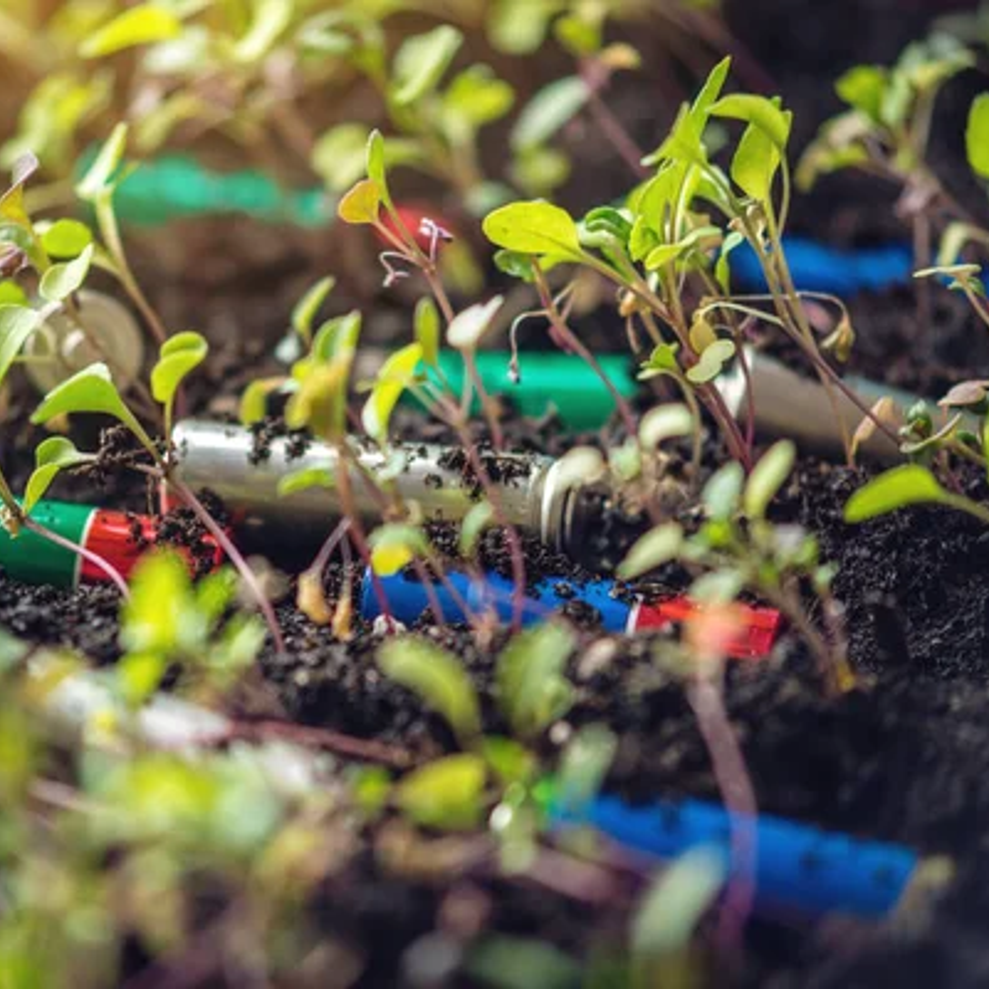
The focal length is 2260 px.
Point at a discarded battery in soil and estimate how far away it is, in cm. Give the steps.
Location: (552, 602)
Edge pixels: (364, 587), (780, 626)
Size in pixels = √((780 - 364)² + (626 - 587)²) = 418 px
Actual size ≈ 5.0 cm
Depth = focal length · actual size / size in pixels = 2260 · 5.0 / 418 = 27.0 cm
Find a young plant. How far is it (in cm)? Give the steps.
Location: (686, 255)
Edge pixels: (488, 216), (844, 310)
Size in pixels = √((844 - 488)² + (310 - 216)²) = 368 px
Actual size ≈ 4.3 cm
Depth = focal length · actual size / size in pixels = 2260 · 4.3 / 368 = 26.4 cm
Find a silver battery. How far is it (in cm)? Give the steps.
Location: (401, 475)
Edge pixels: (179, 471), (569, 500)
Size in pixels = √((569 - 179)² + (500 - 471)²) = 391 px
Actual size ≈ 5.0 cm
Depth = focal length · actual size / size in pixels = 2260 · 5.0 / 391 = 28.9 cm
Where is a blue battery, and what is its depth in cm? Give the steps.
Location: (777, 851)
Edge pixels: (550, 807), (906, 886)
Size in pixels = √((906 - 550)² + (886 - 807)²) = 365 px
Actual size ≈ 3.7 cm
Depth = focal length · actual size / size in pixels = 2260 · 3.7 / 365 = 22.9 cm
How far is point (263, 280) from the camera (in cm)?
36.9
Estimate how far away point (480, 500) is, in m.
0.28
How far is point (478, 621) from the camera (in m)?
0.26
